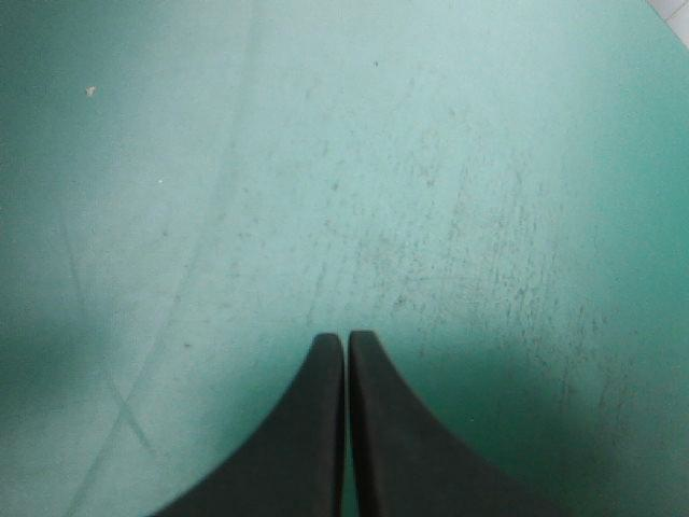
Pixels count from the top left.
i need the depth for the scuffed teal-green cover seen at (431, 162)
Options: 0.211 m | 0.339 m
0.339 m
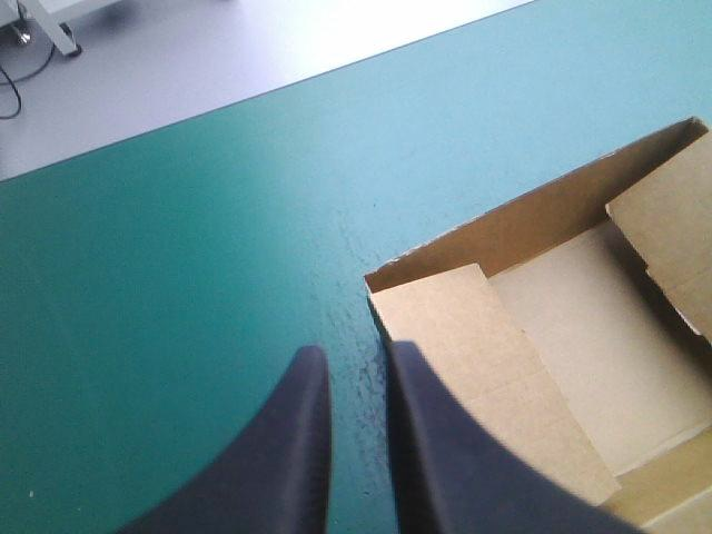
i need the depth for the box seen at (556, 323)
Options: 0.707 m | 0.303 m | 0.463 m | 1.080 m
0.463 m
